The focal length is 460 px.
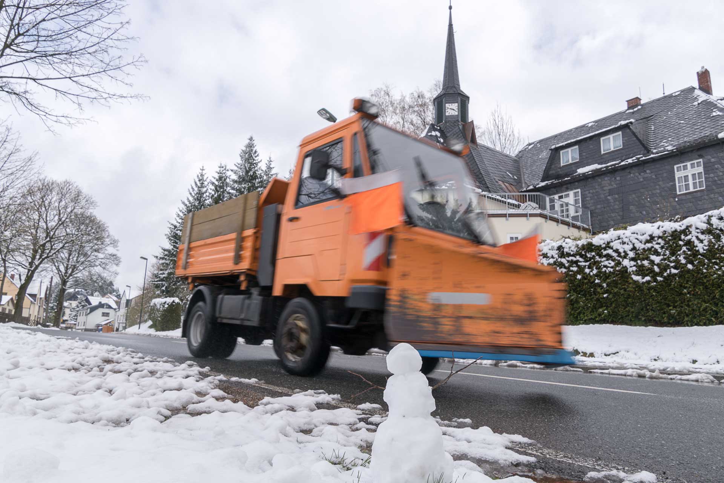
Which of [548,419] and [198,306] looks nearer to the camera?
[548,419]

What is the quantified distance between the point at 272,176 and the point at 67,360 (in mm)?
30768

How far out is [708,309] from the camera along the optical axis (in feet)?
30.6

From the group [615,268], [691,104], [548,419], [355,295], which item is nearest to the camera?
[548,419]

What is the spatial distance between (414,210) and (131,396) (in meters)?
2.83

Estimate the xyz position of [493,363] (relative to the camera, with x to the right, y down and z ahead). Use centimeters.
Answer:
(226, 209, 793)

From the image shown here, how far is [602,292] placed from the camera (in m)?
11.0

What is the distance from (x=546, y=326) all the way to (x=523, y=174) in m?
28.6

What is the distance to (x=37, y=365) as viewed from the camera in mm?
4559

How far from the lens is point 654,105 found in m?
26.3

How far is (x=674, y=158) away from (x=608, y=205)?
3.57 meters

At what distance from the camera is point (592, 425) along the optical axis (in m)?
3.21

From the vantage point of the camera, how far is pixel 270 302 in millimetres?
5660

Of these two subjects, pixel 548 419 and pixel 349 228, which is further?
pixel 349 228

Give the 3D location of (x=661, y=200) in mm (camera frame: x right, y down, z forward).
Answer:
(13911, -1880, 21422)

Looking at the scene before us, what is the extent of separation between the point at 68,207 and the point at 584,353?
39515 mm

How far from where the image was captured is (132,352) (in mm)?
6852

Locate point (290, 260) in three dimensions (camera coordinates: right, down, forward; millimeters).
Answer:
(-809, 214, 5199)

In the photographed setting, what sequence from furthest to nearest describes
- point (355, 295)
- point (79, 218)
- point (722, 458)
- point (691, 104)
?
point (79, 218) > point (691, 104) > point (355, 295) > point (722, 458)

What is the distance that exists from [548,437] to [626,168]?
24.6 meters

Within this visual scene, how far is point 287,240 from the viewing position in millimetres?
5336

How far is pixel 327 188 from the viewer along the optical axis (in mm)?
4934

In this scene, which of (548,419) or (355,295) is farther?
(355,295)
